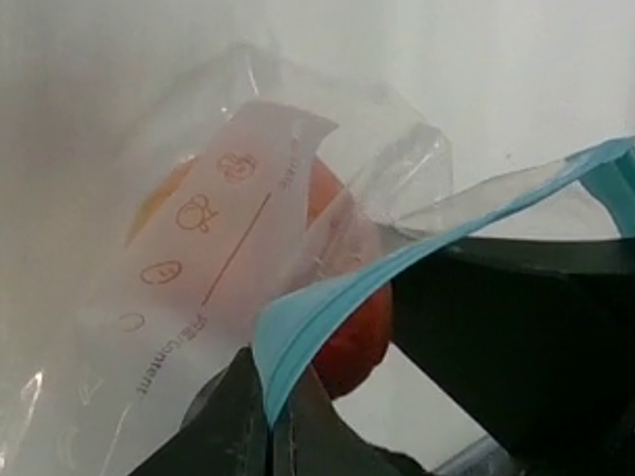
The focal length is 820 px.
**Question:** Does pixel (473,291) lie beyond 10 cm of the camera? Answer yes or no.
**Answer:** Yes.

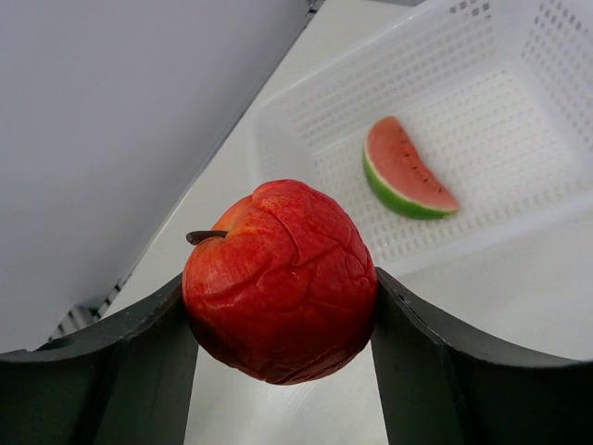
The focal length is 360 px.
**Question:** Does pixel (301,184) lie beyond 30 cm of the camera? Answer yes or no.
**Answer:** No.

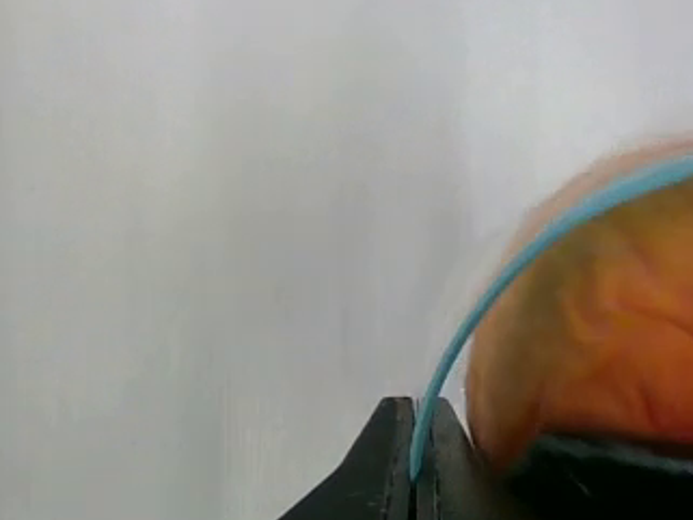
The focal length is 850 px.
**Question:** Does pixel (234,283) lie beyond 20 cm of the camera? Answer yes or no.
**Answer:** Yes.

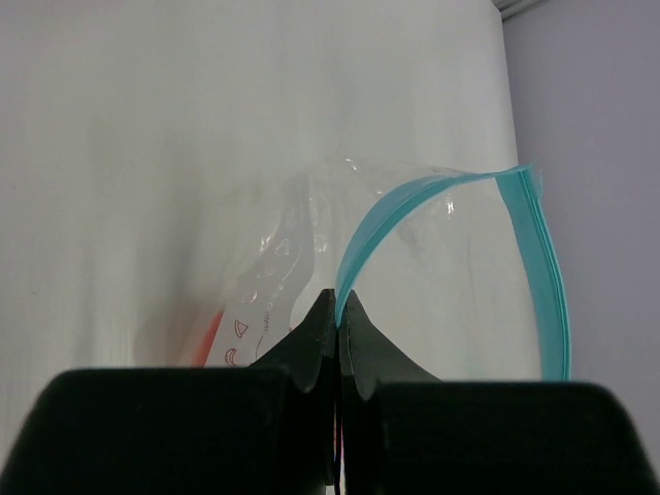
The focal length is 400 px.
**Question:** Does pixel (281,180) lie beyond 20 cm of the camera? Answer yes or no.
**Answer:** Yes.

